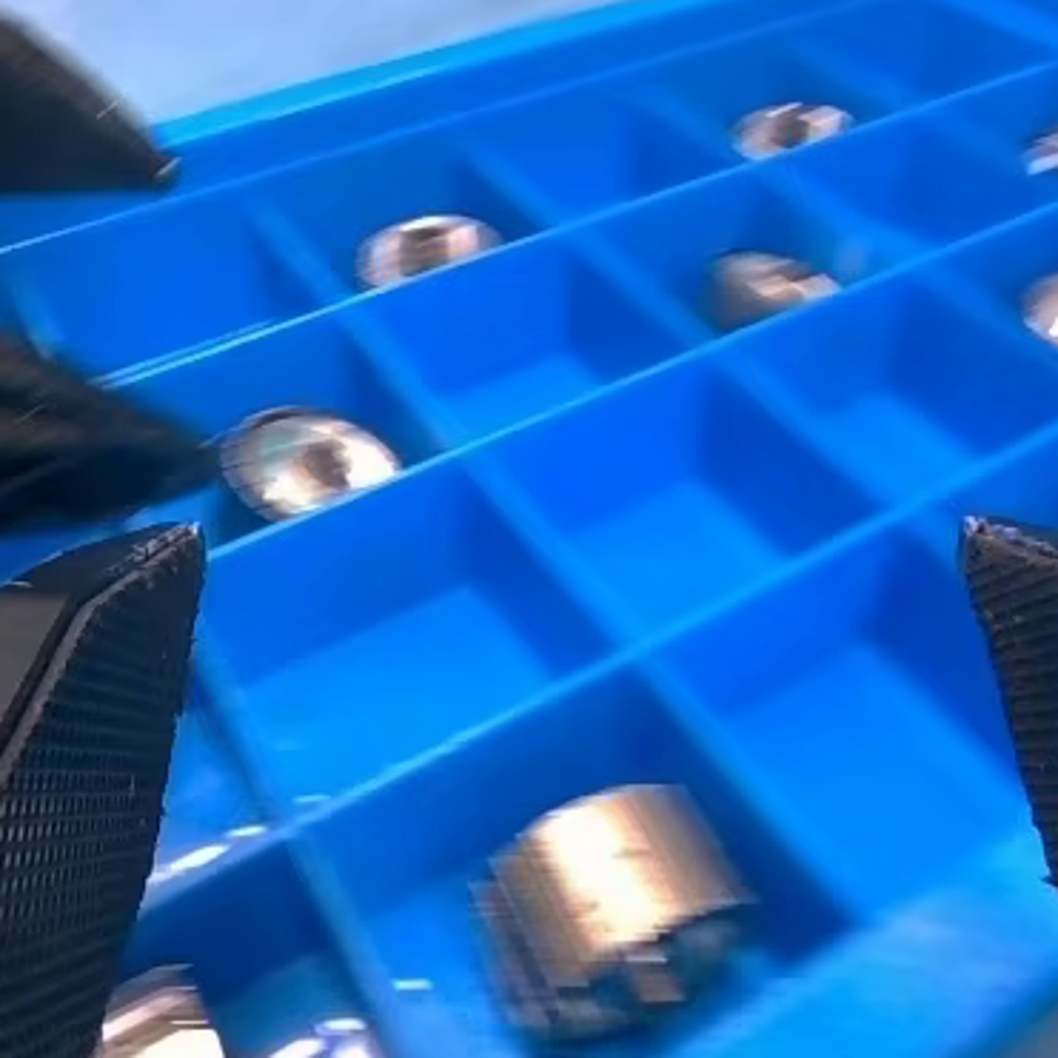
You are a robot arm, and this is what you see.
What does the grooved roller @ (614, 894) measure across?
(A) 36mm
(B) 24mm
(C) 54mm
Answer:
(A)
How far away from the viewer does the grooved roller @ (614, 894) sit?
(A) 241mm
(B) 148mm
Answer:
(B)
